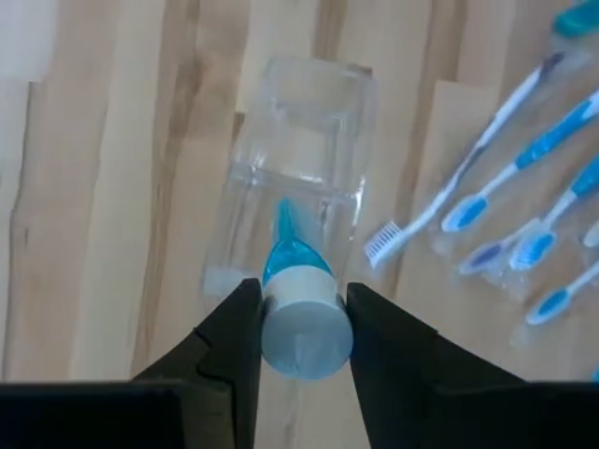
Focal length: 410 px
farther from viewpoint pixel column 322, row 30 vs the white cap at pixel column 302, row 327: Pixel column 322, row 30.
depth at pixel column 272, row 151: 9.7 in.
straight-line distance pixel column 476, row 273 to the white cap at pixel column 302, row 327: 7.8 in.
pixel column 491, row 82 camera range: 10.0 in.
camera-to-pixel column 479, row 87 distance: 10.0 in.
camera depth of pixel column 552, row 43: 10.0 in.
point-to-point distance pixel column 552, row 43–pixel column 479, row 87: 2.0 in.
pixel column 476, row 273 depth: 10.0 in.
